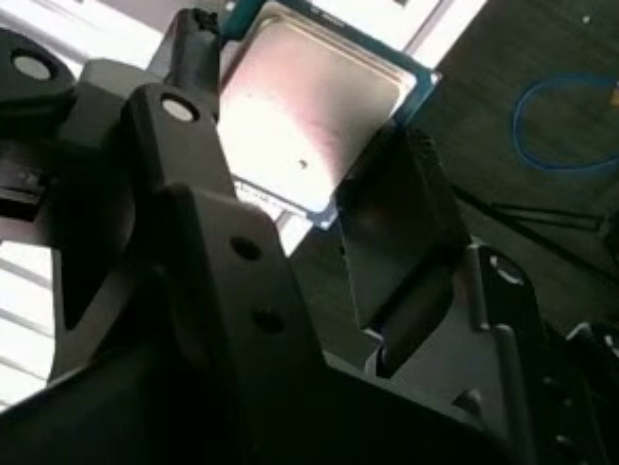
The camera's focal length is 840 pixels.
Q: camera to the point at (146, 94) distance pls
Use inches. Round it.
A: ~4 in.
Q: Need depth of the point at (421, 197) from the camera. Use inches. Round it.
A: ~6 in.
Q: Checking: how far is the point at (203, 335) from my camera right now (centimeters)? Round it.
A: ~8 cm.
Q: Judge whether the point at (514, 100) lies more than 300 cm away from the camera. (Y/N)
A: N.
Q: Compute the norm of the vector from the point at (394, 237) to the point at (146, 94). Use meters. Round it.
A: ~0.05 m.
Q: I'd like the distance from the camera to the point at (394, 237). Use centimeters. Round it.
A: ~14 cm.
